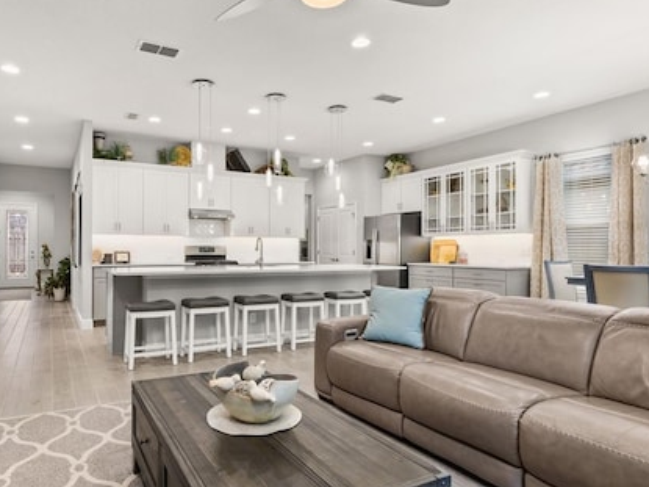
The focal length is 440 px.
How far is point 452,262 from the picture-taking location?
25.3 ft

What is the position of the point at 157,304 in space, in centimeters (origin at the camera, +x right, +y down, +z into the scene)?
(-167, 61, 413)

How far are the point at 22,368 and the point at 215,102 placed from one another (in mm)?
3621

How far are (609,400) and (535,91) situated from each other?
4.10m

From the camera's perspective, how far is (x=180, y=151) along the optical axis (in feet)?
22.9

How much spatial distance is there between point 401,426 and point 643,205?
4403 mm

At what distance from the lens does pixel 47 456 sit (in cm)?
228

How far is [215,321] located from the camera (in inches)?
190

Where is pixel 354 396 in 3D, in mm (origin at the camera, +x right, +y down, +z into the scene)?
(183, 1052, 3034)

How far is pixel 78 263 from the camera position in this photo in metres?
7.08

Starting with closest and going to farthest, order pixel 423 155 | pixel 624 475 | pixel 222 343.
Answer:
pixel 624 475, pixel 222 343, pixel 423 155

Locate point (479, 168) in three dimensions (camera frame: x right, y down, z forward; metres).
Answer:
(2.32, -1.15, 7.10)

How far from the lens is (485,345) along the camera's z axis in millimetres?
2908

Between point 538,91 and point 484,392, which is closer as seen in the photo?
point 484,392

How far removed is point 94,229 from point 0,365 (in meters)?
2.68

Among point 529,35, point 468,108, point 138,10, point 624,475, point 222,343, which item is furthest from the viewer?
point 468,108

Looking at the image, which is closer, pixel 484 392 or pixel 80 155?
pixel 484 392

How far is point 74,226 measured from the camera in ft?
27.1

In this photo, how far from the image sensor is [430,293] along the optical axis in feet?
11.2

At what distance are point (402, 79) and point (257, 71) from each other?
1.55 m

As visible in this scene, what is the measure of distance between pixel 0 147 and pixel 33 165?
2.01 meters

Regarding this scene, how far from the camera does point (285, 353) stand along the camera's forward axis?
4865mm

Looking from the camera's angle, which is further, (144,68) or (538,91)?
(538,91)
